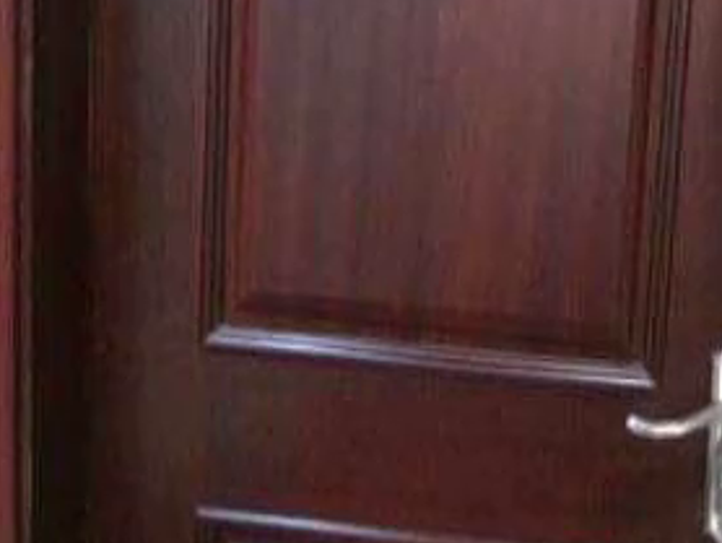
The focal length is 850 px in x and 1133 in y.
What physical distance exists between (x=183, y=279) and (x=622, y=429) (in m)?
0.431

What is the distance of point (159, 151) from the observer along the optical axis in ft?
2.729

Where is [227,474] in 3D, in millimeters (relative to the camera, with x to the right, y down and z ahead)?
(-128, 149, 823)

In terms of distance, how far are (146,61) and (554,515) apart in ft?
1.649

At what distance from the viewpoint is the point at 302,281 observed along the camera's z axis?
809 millimetres

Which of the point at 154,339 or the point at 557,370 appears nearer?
the point at 557,370

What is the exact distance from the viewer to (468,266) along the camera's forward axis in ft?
2.554

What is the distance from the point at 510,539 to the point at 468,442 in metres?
0.079

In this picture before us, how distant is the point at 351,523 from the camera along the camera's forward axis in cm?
80.0

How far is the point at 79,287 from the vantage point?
829 millimetres

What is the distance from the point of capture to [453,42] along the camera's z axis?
0.780m

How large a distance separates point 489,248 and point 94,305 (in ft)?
1.263

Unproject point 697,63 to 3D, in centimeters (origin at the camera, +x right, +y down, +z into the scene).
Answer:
(30.2, -14.0, 73.7)

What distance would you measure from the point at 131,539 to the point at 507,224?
43.6cm

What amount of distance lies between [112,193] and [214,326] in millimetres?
136

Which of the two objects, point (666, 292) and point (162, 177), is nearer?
point (666, 292)

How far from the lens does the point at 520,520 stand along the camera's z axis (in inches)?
30.26

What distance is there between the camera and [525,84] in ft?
2.518

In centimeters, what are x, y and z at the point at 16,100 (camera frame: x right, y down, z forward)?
(-28.7, -10.6, 74.9)

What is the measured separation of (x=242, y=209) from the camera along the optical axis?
820mm

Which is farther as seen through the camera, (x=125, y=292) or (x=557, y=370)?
(x=125, y=292)
